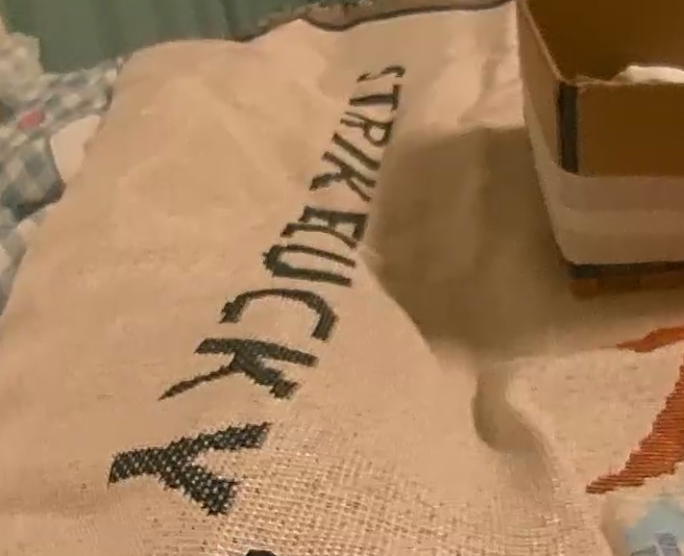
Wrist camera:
closer to camera (point 92,399 vs point 121,264): Point 92,399.
closer to camera (point 211,68 vs point 98,479): Point 98,479.
closer to camera (point 571,510 vs point 662,2): Point 571,510.
point 256,503 depth (from camera): 135 mm.
point 211,68 ↔ point 662,2 distance: 341 mm.
range point 98,479 to point 121,264: 118 mm.
